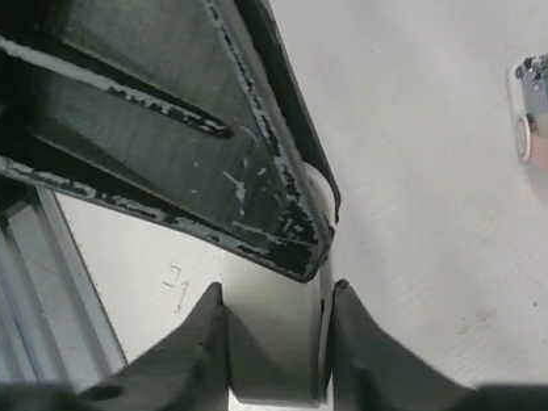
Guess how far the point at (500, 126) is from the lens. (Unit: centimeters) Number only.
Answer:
30
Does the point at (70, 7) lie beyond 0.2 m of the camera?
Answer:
no
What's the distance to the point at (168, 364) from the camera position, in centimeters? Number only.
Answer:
9
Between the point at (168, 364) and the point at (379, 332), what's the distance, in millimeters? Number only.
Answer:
43
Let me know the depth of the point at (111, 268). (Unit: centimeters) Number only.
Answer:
35
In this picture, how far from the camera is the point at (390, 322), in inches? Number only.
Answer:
11
